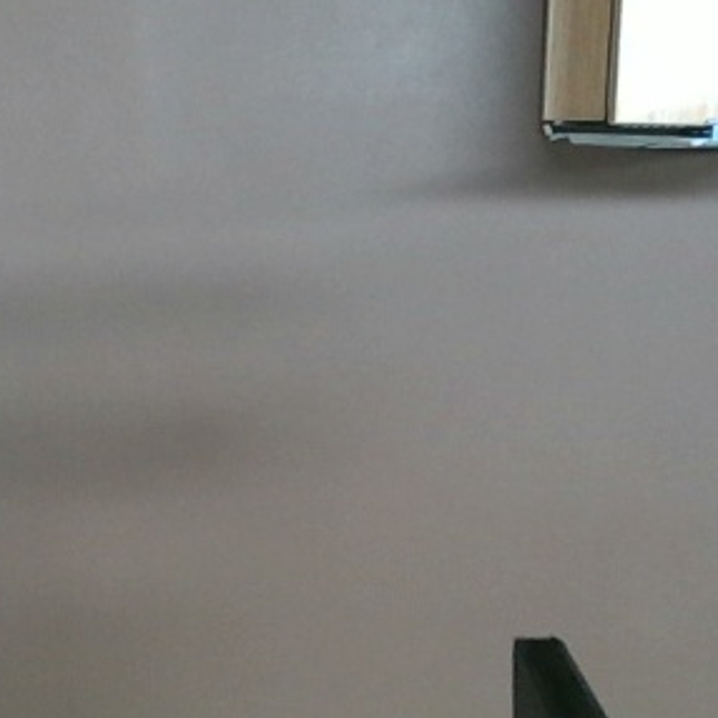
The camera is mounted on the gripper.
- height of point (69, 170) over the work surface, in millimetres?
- 0mm
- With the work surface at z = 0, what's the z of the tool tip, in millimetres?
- 477mm
